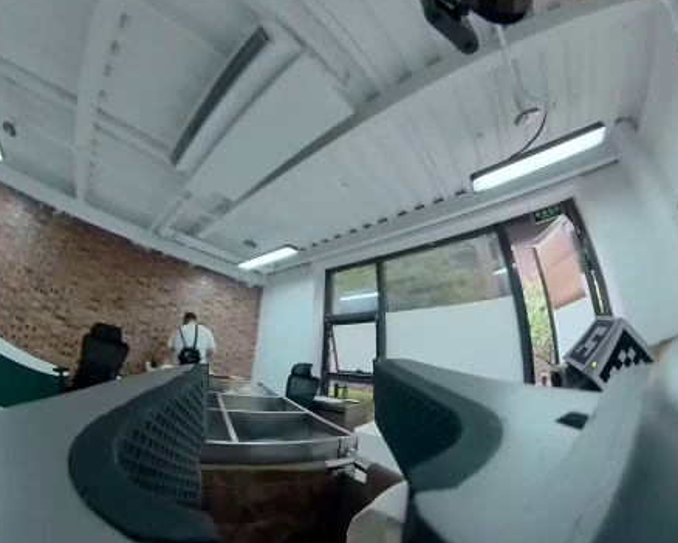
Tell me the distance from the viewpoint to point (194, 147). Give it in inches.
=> Roughly 55.4 in
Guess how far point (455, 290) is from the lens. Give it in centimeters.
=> Roughly 293.9 cm
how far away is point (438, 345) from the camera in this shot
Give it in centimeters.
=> Roughly 286.0 cm
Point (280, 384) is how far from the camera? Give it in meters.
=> Roughly 3.837 m
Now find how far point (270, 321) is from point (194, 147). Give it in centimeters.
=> Roughly 359.3 cm
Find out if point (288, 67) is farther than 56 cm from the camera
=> Yep
